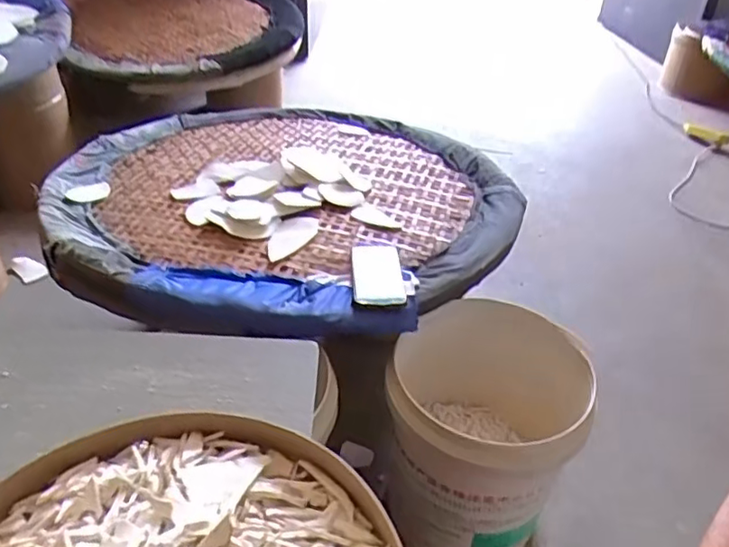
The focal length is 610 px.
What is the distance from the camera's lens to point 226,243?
999 millimetres

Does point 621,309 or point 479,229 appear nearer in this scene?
point 479,229

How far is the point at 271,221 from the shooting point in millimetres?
1045

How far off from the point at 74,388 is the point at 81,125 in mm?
1804

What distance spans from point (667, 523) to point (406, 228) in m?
0.657

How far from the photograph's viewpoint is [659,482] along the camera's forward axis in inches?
41.42

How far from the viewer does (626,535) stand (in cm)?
101.1

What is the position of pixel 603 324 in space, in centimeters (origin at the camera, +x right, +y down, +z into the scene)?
(56.9, 12.1, 145.1)

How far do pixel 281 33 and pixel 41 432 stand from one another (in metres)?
1.991

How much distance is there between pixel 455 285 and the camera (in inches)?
35.69

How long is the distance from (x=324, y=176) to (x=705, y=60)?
1.276 meters

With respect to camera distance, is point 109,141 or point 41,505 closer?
point 41,505

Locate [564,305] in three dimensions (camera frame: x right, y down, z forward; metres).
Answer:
(0.480, 0.077, 1.463)

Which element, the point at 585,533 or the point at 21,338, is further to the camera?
the point at 585,533

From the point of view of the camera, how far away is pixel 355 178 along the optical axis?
3.908 feet

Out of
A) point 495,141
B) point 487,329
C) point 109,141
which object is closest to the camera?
point 487,329

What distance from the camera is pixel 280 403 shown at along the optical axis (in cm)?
55.7

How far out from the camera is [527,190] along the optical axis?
163.3cm

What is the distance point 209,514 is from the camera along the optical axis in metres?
0.421

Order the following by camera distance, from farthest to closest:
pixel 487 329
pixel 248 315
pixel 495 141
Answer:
pixel 495 141 > pixel 487 329 > pixel 248 315

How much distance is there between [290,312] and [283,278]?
8.9 centimetres

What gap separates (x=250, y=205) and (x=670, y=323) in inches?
40.48

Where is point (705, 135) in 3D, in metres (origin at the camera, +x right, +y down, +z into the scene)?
(0.977, -0.394, 1.742)
